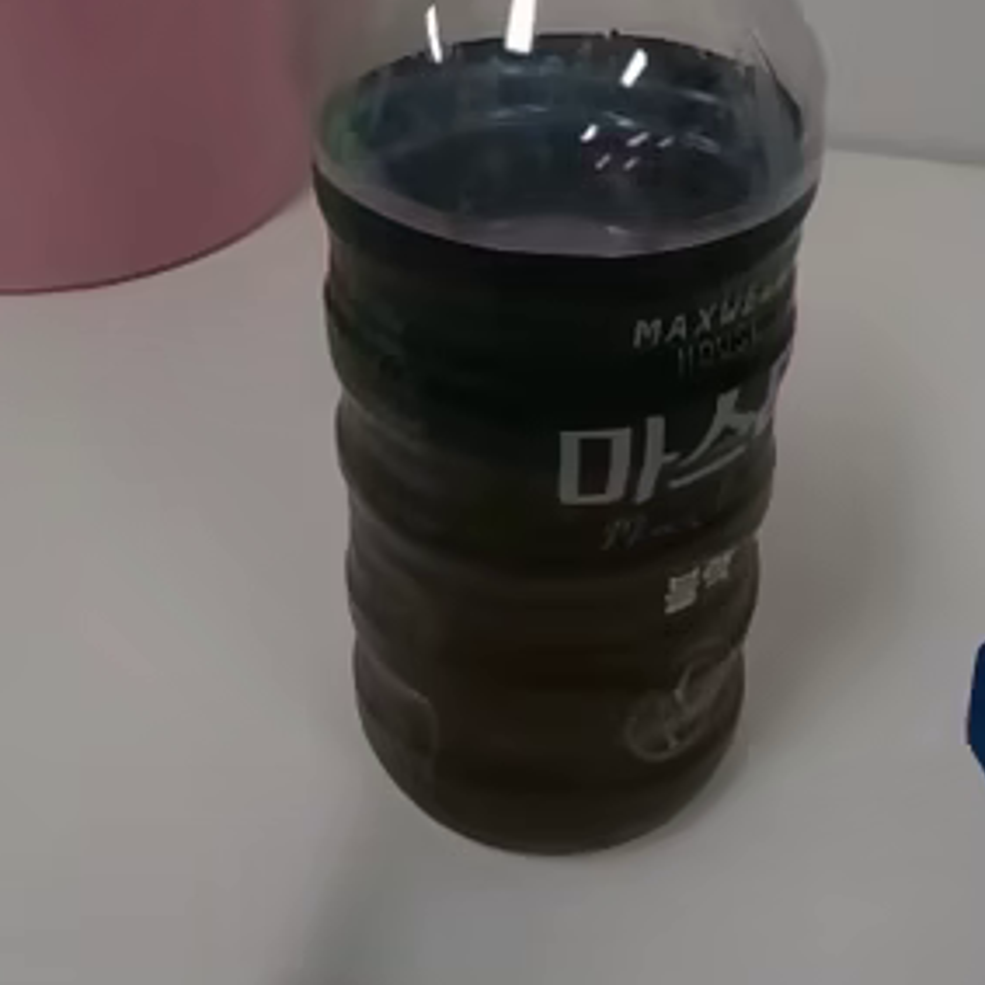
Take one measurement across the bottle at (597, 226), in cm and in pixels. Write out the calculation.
True span ≈ 6.1 cm
Edges: (328, 226), (802, 226)
Span in the image = 802 - 328 = 474 px
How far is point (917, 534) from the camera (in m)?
0.288
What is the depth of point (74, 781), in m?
0.240
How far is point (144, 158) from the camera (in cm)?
37.1
